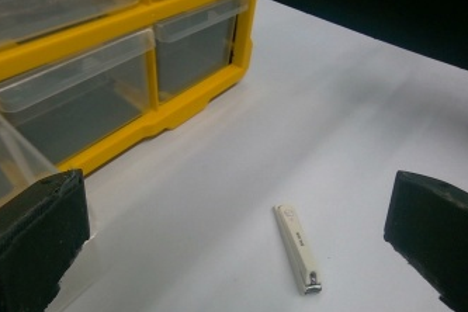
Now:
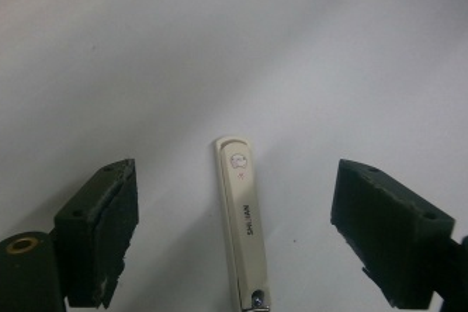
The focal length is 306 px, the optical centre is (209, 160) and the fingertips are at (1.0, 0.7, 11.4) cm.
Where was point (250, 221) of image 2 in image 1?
[301, 239]
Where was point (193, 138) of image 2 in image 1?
[257, 209]
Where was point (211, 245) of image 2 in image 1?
[280, 258]
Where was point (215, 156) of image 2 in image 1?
[275, 213]
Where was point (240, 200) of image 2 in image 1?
[293, 230]
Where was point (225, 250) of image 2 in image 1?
[289, 261]
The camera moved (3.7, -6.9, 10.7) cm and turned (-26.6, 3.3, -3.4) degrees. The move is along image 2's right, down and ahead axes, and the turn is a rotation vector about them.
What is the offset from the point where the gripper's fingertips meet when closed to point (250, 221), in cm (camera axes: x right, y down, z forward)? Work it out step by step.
Match in image 1: (301, 239)
Lens distortion: small
Corrected for the turn = (301, 239) rotated by (26.6, -3.3, 3.4) degrees = (280, 99)
Disparity in y = 99 − 221 = -122 px
Pixels from centre = 99 − 160 = -61 px
Depth = (focal length × move down − pixels from centre × move ahead) ÷ disparity = (306 × (-6.9) − (-61) × 10.7) ÷ (-122) = (-2111.4 − (-652.7)) ÷ (-122) = -1458.7 ÷ (-122) = 12.0 cm
Right of the camera = (x − centre x) × depth ÷ focal length = (250 − 209) × 12.0 ÷ 306 = 1.6 cm
Down from the camera = (y − centre y) × depth ÷ focal length = (221 − 160) × 12.0 ÷ 306 = 2.4 cm
From the fingertips = (right, down, depth) − fingertips = (1.6, 2.4, 12.0) − (1.0, 0.7, 11.4) = (0.6, 1.7, 0.6) cm
Between the fingers? maybe
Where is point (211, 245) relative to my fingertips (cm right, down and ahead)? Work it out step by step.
Match in image 1: (280, 258)
Lens distortion: small
Corrected for the turn = (280, 258) rotated by (26.6, -3.3, 3.4) degrees = (258, 116)
Disparity in y = 116 − 245 = -129 px
Pixels from centre = 116 − 160 = -44 px
Depth = (focal length × move down − pixels from centre × move ahead) ÷ disparity = (306 × (-6.9) − (-44) × 10.7) ÷ (-129) = (-2111.4 − (-470.8)) ÷ (-129) = -1640.6 ÷ (-129) = 12.7 cm
Right of the camera = (x − centre x) × depth ÷ focal length = (211 − 209) × 12.7 ÷ 306 = 0.1 cm
Down from the camera = (y − centre y) × depth ÷ focal length = (245 − 160) × 12.7 ÷ 306 = 3.5 cm
From the fingertips = (right, down, depth) − fingertips = (0.1, 3.5, 12.7) − (1.0, 0.7, 11.4) = (-0.9, 2.8, 1.3) cm
Between the fingers? no
